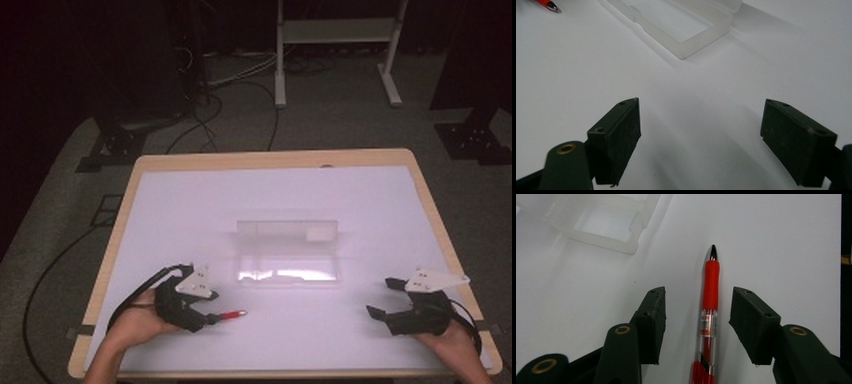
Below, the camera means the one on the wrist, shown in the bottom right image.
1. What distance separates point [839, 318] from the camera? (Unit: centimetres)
Looks like 12.7 cm.
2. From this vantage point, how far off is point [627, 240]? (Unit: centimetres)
Close to 15.0 cm.
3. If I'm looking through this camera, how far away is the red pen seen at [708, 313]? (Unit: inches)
I'd estimate 4.8 in.
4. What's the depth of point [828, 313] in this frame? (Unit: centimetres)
12.9 cm or so.
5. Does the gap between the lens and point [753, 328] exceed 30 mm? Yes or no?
yes
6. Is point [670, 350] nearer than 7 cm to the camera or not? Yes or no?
no
